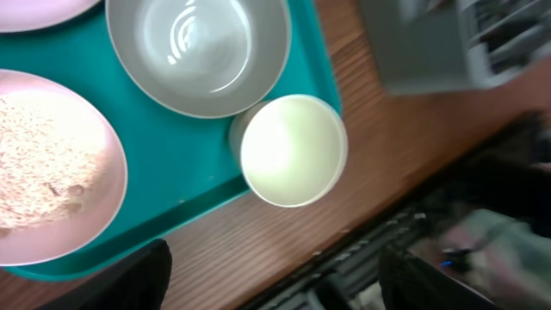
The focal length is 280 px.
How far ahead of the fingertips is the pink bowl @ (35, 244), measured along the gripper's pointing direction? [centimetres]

about 7.6 cm

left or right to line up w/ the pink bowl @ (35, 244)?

left

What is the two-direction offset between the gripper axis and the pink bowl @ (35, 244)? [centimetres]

left 16.9 cm; down 7.0 cm

